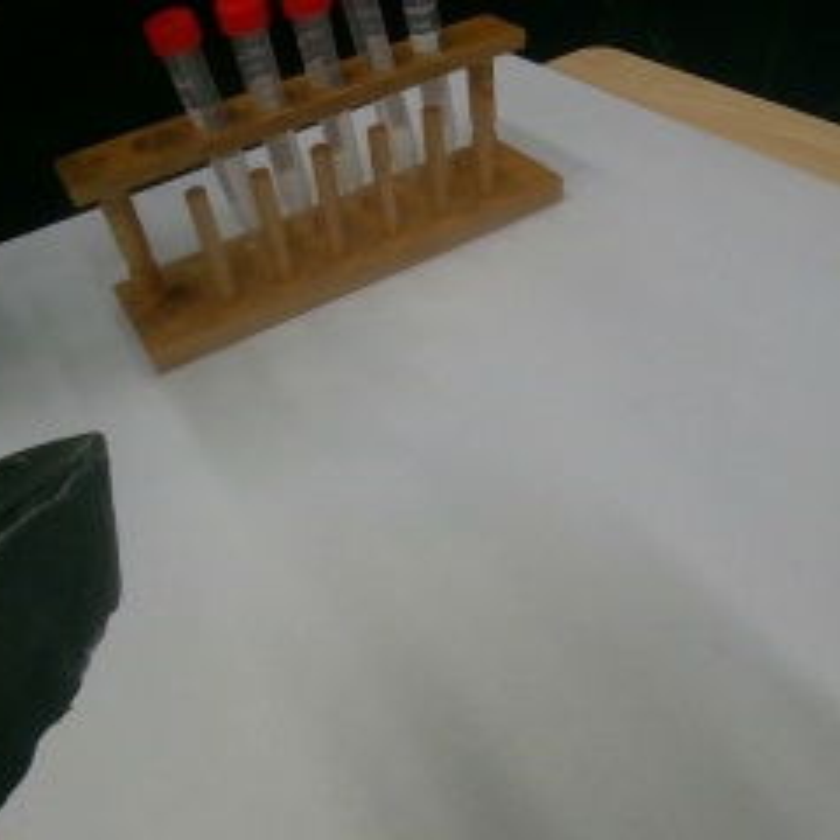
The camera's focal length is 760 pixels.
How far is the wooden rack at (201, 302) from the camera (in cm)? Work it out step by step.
True size ≈ 20.5 cm
Opposite edges: (128, 258), (493, 106)
Size in the image = √((493 - 128)² + (258 - 106)²) = 395 px
Depth = focal length · true size / size in the image = 760 · 20.5 / 395 = 39.4 cm
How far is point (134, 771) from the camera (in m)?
0.227
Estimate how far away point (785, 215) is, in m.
0.393
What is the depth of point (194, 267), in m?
0.392
